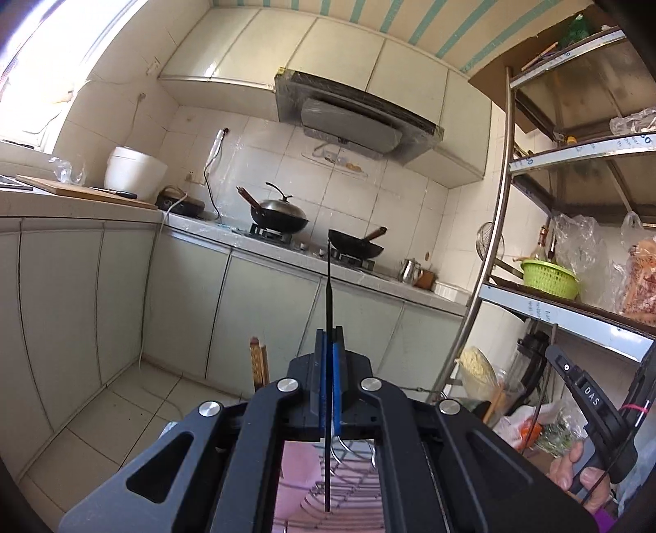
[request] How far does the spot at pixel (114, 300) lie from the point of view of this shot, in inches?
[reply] Around 27.7 inches.
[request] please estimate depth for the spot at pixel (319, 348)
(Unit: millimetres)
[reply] Around 103 millimetres.
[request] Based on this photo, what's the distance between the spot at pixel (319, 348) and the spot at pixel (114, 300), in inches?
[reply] Around 40.2 inches.
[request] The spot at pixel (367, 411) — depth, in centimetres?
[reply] Around 7.2 centimetres.
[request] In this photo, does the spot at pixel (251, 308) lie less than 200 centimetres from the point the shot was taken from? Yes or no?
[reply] Yes.
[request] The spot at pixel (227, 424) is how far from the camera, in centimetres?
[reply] Around 6.5 centimetres.
